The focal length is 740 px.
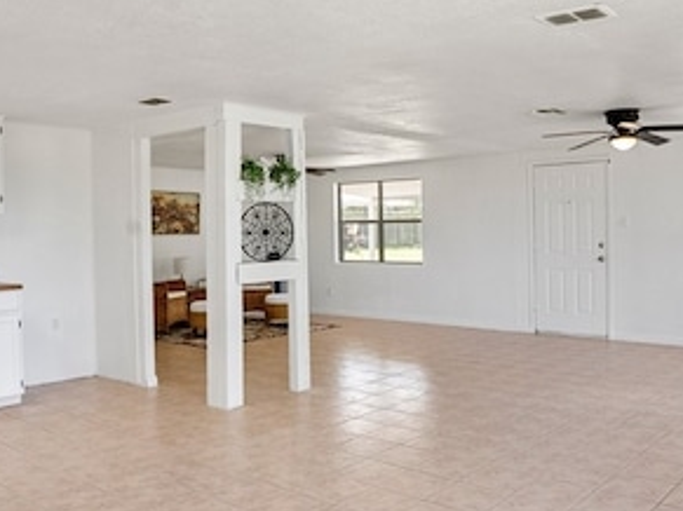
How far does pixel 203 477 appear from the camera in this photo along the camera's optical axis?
390 centimetres

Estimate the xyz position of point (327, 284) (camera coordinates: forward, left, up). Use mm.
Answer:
(10947, 200, -429)

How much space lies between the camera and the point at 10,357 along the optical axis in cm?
550

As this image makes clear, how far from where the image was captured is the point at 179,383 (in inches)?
248

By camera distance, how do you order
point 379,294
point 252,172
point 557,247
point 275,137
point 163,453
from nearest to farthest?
point 163,453, point 252,172, point 275,137, point 557,247, point 379,294

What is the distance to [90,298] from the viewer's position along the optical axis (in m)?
6.59

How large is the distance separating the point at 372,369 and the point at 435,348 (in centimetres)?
132

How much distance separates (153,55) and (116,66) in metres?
0.36

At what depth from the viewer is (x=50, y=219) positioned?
249 inches

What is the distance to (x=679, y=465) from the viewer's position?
3.91m

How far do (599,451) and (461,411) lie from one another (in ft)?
3.88

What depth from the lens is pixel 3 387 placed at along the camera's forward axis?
17.9 ft

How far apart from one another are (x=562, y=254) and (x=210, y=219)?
467cm

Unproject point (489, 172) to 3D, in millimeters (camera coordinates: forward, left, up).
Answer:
(9042, -1833, 1033)

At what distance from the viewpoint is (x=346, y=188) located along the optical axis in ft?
35.0

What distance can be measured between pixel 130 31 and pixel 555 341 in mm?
6131

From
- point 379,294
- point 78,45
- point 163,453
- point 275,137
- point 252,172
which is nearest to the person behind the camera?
point 78,45

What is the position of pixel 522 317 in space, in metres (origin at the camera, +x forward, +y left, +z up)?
(8.82, -2.18, -0.74)

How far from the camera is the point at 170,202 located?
1002cm

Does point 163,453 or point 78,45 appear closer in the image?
point 78,45

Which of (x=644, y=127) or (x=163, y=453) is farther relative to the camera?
(x=644, y=127)

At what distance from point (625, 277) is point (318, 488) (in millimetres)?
5413

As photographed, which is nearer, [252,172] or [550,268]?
[252,172]
